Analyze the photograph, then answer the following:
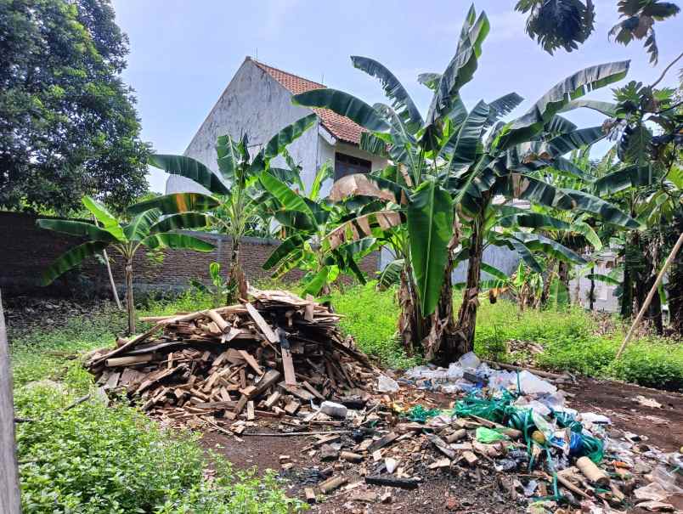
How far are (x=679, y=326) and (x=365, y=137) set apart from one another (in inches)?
345

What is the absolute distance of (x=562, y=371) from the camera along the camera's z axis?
25.3ft

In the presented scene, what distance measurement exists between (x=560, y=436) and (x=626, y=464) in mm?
595

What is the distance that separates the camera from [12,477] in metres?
1.19

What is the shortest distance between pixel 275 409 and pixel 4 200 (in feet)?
28.1

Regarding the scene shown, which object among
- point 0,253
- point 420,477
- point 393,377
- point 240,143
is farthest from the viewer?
point 0,253

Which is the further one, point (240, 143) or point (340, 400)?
point (240, 143)

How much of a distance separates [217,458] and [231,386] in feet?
7.81

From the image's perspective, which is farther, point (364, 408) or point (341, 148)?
point (341, 148)

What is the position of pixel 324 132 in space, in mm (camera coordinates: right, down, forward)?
(-583, -4362, 15320)

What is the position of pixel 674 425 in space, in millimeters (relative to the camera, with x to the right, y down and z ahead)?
(3985, 2015, 5219)

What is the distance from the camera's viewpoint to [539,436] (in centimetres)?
386

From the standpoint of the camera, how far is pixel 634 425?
5.11 meters

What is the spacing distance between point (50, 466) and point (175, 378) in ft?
11.3

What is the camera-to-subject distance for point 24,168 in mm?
9812

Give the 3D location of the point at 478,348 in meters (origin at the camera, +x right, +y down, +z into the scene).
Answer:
(2.58, 1.73, 8.20)

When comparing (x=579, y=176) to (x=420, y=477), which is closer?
(x=420, y=477)

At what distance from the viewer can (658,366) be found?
24.1 ft

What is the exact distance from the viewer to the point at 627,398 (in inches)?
248

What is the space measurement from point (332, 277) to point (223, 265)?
5.23 m

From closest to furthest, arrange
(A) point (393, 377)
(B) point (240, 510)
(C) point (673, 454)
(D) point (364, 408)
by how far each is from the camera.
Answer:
(B) point (240, 510), (C) point (673, 454), (D) point (364, 408), (A) point (393, 377)

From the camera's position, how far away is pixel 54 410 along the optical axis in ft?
11.0

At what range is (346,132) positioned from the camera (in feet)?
53.2
